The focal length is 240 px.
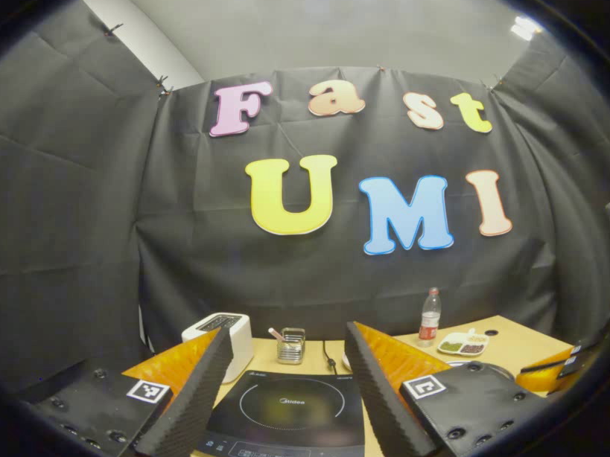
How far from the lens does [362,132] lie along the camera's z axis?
3.062 feet

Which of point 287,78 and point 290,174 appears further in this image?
point 287,78

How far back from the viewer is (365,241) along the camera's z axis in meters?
0.875

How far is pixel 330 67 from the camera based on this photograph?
1047mm

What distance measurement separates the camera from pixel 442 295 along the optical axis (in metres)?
0.805

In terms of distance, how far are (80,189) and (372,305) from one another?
1215mm

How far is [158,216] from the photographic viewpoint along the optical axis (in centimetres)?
88.1

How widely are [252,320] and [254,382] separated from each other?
410 mm

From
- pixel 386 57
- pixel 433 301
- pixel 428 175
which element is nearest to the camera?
pixel 433 301

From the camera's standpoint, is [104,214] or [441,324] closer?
[104,214]

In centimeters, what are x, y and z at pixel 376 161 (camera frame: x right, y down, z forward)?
(29.9, -31.1, 91.5)

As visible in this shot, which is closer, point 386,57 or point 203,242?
point 203,242

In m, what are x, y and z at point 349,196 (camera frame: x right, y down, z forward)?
(0.173, -0.140, 0.897)

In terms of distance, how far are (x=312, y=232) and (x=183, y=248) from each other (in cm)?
52.2

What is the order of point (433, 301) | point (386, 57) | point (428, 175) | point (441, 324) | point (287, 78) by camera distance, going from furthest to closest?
point (386, 57) → point (287, 78) → point (428, 175) → point (441, 324) → point (433, 301)

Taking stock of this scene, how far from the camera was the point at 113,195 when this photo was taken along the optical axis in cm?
73.0

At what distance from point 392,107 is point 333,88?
314 mm

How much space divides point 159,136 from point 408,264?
1.312 metres

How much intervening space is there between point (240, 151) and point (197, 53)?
2316 millimetres

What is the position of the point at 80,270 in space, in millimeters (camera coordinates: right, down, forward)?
(-769, 174, 537)

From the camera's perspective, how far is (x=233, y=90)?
3.339 ft

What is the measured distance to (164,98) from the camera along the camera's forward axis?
39.82 inches

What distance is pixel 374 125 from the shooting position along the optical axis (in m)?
0.939
